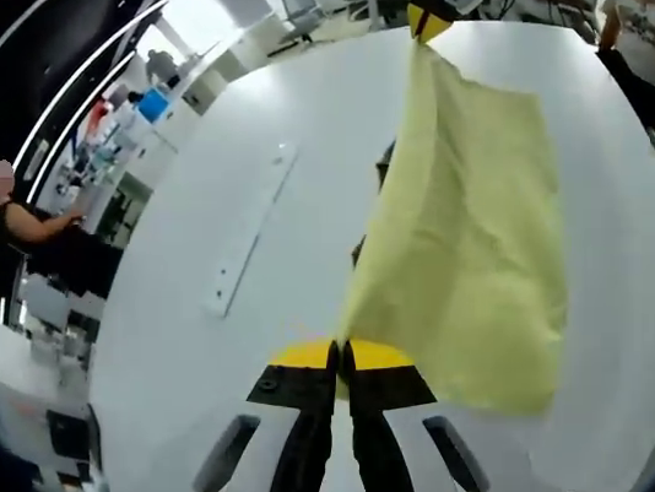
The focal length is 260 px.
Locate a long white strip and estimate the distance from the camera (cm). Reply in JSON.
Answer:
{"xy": [250, 228], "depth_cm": 37.3}

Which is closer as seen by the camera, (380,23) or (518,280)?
(518,280)

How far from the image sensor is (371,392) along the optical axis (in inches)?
2.89

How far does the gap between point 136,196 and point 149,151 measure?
803 mm

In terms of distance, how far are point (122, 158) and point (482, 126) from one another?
2.821 metres

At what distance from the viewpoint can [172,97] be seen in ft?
6.512

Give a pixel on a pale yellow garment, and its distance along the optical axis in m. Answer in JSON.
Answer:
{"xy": [474, 248], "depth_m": 0.211}

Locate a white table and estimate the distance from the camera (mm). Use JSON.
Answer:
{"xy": [179, 345], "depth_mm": 347}

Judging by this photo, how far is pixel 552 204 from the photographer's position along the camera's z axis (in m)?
0.184

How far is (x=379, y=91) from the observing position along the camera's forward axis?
381 mm

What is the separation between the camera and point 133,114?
5.066 feet

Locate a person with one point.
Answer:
(32, 228)

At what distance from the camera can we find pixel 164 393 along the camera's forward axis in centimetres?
32.2

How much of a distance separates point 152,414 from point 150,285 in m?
0.275

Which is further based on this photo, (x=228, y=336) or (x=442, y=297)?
(x=228, y=336)

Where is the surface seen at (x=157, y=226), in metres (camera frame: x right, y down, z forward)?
(-0.440, -0.043, 0.568)

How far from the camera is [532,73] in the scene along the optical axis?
0.246 metres

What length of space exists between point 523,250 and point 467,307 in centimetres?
7.4

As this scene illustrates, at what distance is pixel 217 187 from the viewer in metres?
0.481

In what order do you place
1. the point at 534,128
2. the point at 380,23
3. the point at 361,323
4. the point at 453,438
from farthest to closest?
1. the point at 380,23
2. the point at 534,128
3. the point at 361,323
4. the point at 453,438

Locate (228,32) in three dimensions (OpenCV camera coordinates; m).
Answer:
(-1.837, -3.764, 3.233)
